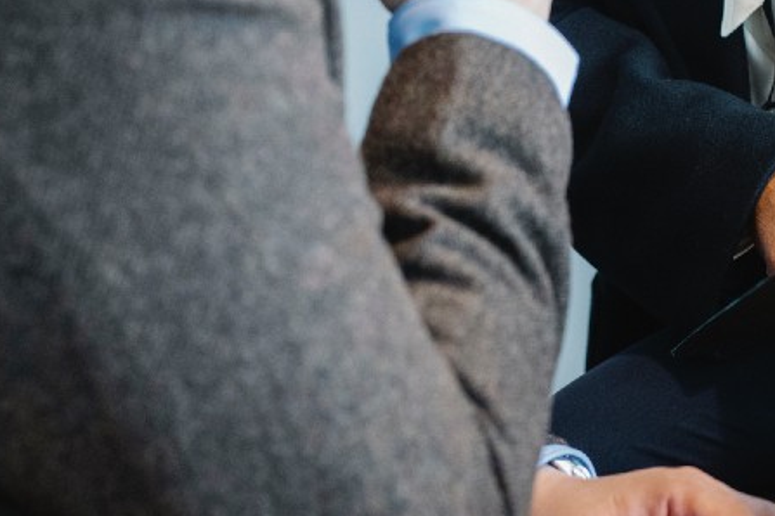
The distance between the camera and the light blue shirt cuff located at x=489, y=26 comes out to 87.7 cm.
